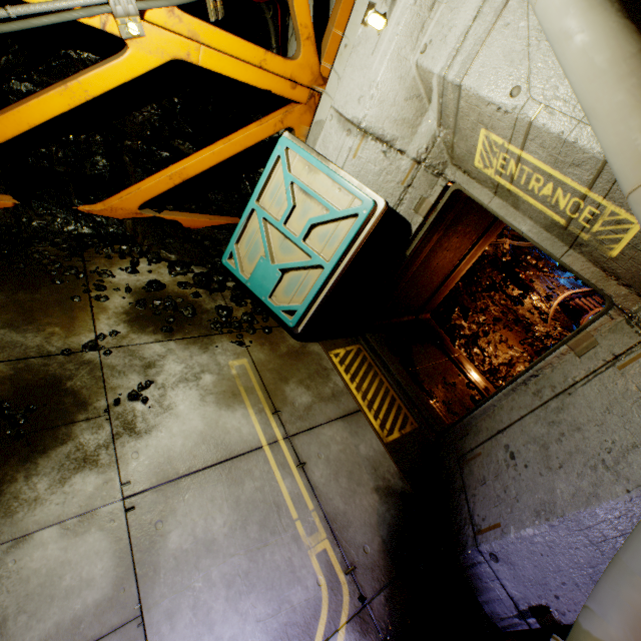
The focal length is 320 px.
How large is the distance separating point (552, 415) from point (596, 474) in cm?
54

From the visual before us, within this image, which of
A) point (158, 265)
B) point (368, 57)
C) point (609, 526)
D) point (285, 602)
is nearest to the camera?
point (609, 526)

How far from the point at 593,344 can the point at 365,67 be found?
11.4 ft

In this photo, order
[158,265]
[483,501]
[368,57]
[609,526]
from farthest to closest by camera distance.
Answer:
1. [158,265]
2. [368,57]
3. [483,501]
4. [609,526]

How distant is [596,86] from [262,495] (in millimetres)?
3747

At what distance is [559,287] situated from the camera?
423 inches

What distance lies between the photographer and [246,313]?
14.3ft

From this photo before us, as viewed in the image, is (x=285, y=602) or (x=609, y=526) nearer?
(x=609, y=526)

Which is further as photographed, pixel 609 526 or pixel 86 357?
pixel 86 357

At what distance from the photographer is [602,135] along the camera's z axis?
1.88 meters

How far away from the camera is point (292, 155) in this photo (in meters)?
3.90

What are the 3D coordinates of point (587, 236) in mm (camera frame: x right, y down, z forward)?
(2092, -655, 2512)

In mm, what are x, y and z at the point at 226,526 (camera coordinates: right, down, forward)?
(-764, 1679, 2615)

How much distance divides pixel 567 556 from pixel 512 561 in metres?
0.48

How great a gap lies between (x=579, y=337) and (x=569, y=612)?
2.10 meters

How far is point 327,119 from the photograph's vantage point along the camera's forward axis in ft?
13.0

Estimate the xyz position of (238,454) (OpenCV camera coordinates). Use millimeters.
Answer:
(-777, 1274, 3053)

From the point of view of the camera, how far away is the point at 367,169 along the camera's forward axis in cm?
378

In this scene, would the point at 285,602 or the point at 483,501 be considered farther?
the point at 483,501

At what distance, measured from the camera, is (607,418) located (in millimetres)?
2336

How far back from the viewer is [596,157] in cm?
213

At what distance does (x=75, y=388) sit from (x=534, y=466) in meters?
4.08

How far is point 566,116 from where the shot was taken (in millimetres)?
2227
